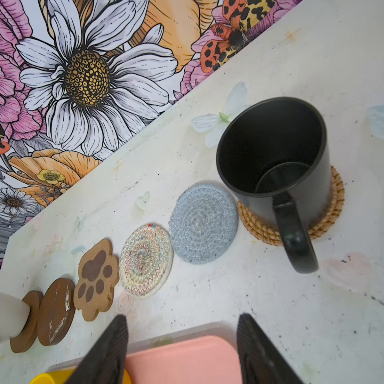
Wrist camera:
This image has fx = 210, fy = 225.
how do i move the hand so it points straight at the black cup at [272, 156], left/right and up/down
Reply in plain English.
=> In the wrist camera view, aligning the jaws with the black cup at [272, 156] takes a move of 101 mm right and 25 mm up.
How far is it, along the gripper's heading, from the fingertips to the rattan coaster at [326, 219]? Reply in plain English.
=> Projected onto the approach axis, the distance from the fingertips to the rattan coaster at [326, 219] comes to 118 mm.
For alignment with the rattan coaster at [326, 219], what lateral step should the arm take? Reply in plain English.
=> The left/right gap between the gripper fingers and the rattan coaster at [326, 219] measures 144 mm right.
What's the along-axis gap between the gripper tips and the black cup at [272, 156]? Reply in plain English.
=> Only counting the approach direction, the black cup at [272, 156] is forward of the fingertip plane by 165 mm.
